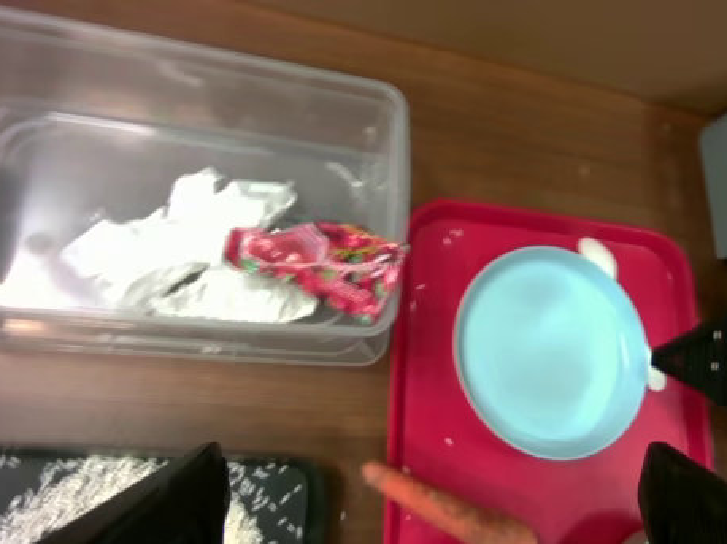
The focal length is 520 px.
Along the tool axis, the white tissue seen at (169,254) sits beyond the tool tip by 10 in.
To grasp the white tissue seen at (169,254), the jaws have to slide left.
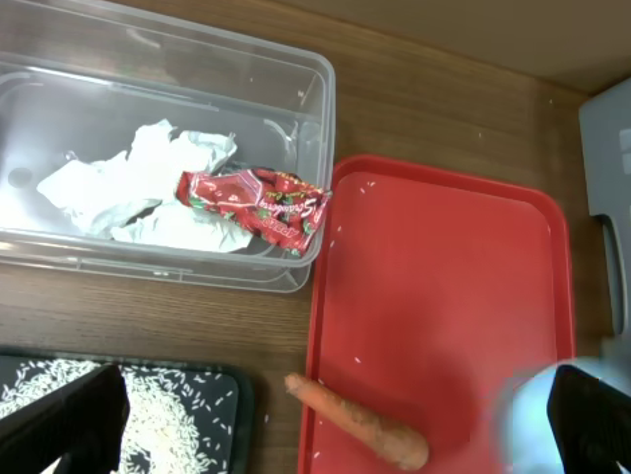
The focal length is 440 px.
Along the tool axis, the crumpled white tissue seen at (133,192) sits beyond the tool tip by 11 in.
To grasp the crumpled white tissue seen at (133,192), the jaws have to slide left.
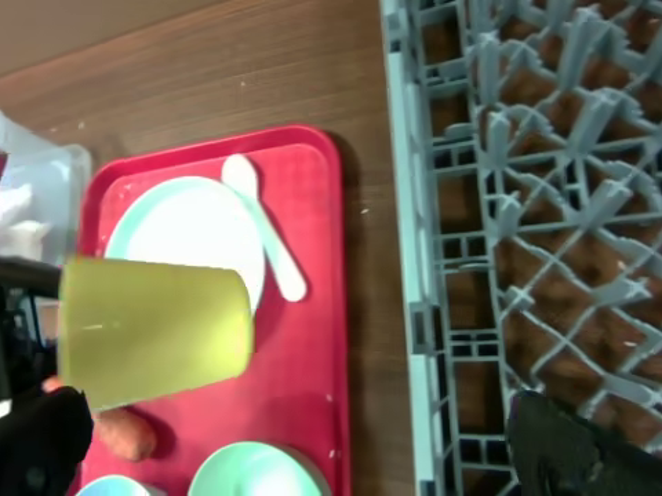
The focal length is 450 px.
Along the tool axis, the spoon seen at (266,236) sits beyond the tool tip by 12 in.
To grasp the spoon seen at (266,236), the jaws have to slide left.
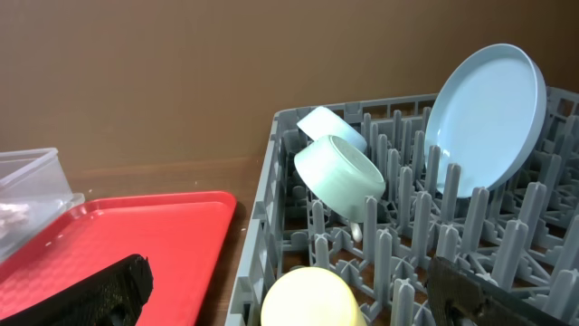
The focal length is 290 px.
Along the tool axis, the yellow cup sits beyond the tool tip by 2 in.
To grasp the yellow cup, the jaws have to slide right.
